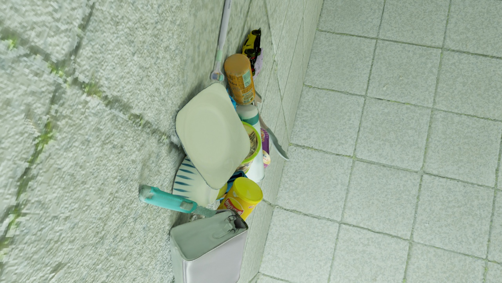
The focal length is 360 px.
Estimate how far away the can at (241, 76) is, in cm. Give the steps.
Opposite edges: (234, 54), (244, 105)
True size across the view ≈ 12.1 cm
Size in pixels = √((244 − 234)² + (105 − 54)²) = 52 px
Distance from the camera = focal length × true size / size in pixels = 360 × 12.1 / 52 = 83.8 cm
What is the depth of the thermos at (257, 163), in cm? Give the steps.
Opposite edges: (246, 104), (259, 182)
True size across the view ≈ 21.0 cm
Size in pixels = √((259 − 246)² + (182 − 104)²) = 79 px
Distance from the camera = focal length × true size / size in pixels = 360 × 21.0 / 79 = 95.7 cm
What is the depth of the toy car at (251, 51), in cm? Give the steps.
Opposite edges: (253, 29), (253, 75)
True size across the view ≈ 11.6 cm
Size in pixels = 75 − 29 = 46 px
Distance from the camera = focal length × true size / size in pixels = 360 × 11.6 / 46 = 90.8 cm
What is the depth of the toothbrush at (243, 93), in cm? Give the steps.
Opposite edges: (251, 80), (237, 103)
True size across the view ≈ 7.4 cm
Size in pixels = √((251 − 237)² + (103 − 80)²) = 27 px
Distance from the camera = focal length × true size / size in pixels = 360 × 7.4 / 27 = 98.7 cm
